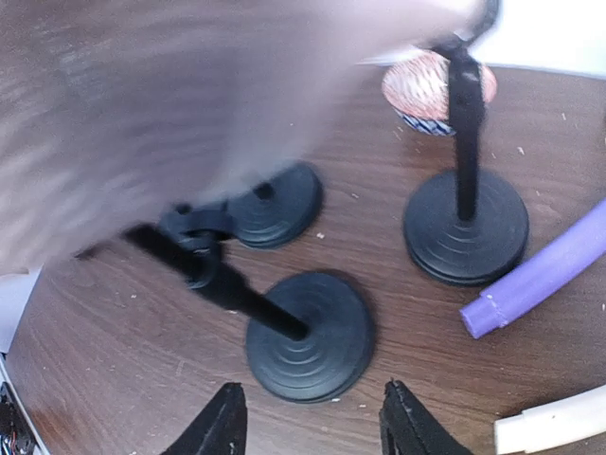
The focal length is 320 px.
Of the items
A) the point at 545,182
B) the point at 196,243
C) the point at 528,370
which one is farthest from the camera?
the point at 545,182

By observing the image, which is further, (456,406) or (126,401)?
(126,401)

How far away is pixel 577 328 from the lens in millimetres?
178

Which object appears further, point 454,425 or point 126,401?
point 126,401

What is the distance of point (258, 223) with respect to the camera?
32.2 centimetres

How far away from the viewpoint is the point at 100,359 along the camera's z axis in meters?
0.328

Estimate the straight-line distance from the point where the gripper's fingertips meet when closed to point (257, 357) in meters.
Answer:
0.170

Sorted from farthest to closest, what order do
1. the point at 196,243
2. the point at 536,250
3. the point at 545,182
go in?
the point at 545,182, the point at 536,250, the point at 196,243

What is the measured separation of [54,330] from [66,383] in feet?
0.369

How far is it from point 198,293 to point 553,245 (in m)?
0.242

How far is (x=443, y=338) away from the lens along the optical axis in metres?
0.220

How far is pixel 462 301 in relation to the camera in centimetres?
22.9

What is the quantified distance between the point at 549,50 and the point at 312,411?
0.520m

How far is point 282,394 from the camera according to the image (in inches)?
8.91

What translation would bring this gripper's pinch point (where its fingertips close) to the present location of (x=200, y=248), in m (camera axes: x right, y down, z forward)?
(-0.055, -0.043, 0.062)

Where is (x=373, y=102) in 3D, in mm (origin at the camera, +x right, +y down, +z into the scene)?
(84, -156, 385)

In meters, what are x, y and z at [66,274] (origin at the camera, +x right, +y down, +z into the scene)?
(-0.427, 0.087, 0.455)

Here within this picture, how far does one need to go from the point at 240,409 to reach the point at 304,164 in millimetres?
287

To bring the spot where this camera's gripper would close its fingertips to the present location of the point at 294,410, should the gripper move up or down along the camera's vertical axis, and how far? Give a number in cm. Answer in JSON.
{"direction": "down", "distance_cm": 9.5}

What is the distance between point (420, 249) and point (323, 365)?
119 millimetres

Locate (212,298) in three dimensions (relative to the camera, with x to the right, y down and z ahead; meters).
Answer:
(-0.046, 0.035, 0.149)

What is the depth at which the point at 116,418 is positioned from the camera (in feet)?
0.905

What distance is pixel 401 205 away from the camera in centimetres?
29.5

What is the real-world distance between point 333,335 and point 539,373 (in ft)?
0.536

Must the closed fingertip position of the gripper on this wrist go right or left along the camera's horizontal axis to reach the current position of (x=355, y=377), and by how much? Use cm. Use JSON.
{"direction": "right", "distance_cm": 3.4}

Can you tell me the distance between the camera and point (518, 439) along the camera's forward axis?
14.5cm

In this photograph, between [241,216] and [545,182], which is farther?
[241,216]
